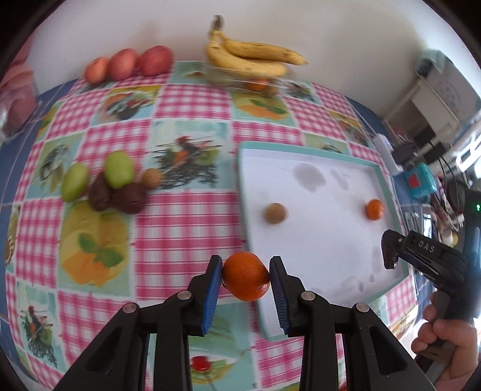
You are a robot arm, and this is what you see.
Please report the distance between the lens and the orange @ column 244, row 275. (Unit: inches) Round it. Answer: approximately 4 in
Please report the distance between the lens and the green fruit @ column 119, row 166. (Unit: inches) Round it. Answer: approximately 6 in
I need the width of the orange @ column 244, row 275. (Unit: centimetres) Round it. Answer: approximately 3 cm
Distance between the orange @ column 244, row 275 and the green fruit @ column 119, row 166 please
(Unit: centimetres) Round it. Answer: approximately 17 cm
